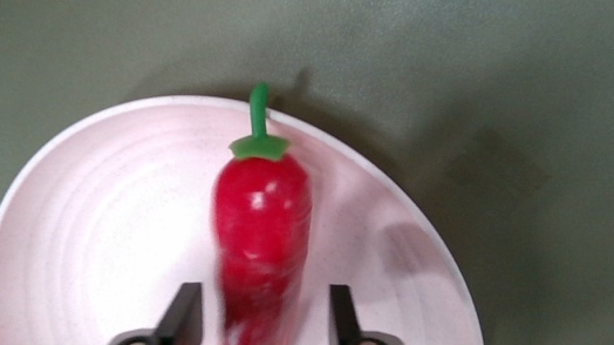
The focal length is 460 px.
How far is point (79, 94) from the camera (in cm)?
18.6
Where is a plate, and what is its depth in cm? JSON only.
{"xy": [91, 225], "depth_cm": 18.7}
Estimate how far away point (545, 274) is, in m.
0.159
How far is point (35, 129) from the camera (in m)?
0.194
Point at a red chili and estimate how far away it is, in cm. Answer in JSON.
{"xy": [263, 225], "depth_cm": 13.1}
